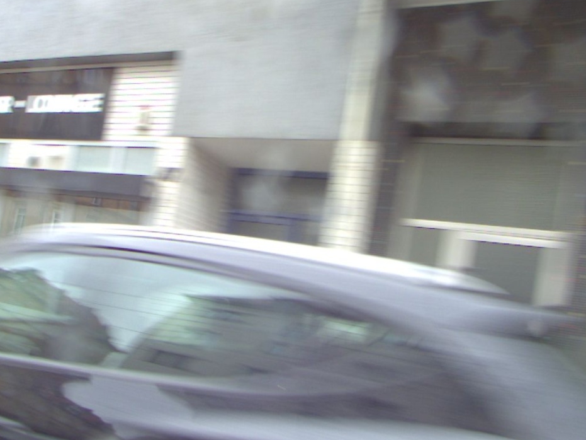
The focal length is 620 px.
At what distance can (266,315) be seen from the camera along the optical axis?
1567 millimetres

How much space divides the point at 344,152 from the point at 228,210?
7.92 feet

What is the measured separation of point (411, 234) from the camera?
7975mm

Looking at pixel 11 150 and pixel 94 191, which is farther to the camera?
pixel 11 150

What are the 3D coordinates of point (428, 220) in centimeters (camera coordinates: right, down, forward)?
(144, 2, 704)

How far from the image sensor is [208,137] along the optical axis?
24.7ft

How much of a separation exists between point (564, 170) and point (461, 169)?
3.16ft

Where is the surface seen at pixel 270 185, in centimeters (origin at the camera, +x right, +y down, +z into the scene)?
(-33, -44, 857)

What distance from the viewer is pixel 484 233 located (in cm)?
682

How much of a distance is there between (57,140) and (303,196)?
3.70m

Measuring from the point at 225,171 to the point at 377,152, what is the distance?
2487mm

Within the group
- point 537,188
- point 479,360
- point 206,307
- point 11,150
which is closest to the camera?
point 479,360

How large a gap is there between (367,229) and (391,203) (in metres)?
0.36

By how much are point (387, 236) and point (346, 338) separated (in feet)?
16.7

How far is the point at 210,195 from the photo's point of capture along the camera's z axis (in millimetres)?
8262

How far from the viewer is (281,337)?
1891 millimetres

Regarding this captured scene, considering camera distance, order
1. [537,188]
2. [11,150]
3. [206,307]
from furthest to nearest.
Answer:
[11,150], [537,188], [206,307]

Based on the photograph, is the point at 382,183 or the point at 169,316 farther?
the point at 382,183

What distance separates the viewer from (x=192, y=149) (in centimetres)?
775

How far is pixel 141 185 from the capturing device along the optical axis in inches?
296

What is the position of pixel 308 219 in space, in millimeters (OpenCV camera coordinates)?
(173, -1, 8133)

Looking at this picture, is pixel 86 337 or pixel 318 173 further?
pixel 318 173

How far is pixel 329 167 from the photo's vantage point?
26.3ft
